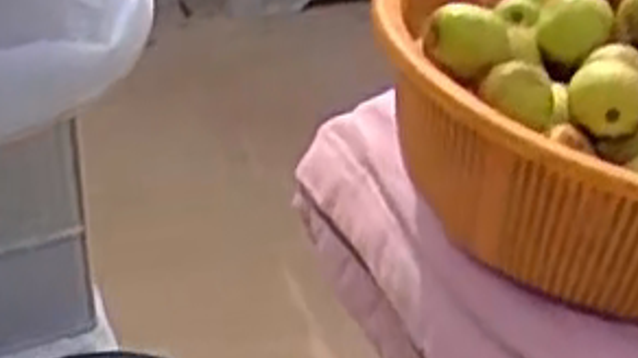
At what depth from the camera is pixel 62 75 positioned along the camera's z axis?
1.373 ft

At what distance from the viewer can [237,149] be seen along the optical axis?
4.678ft

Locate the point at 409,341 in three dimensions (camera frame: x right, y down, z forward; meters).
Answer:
(0.045, 0.081, 0.722)

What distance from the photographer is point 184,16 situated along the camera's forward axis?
1756 millimetres

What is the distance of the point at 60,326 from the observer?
50.0 centimetres

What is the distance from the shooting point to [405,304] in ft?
2.370

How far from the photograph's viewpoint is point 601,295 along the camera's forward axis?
62.0 centimetres

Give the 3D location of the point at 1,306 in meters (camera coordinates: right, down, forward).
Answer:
(-0.108, 0.043, 0.490)

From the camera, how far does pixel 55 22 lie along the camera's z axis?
1.344 ft

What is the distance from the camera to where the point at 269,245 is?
4.294ft

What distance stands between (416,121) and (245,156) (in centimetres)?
73.3

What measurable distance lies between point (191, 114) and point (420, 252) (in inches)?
33.76

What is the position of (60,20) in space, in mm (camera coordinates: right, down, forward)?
(-74, -45, 410)

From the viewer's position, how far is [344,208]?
2.584ft
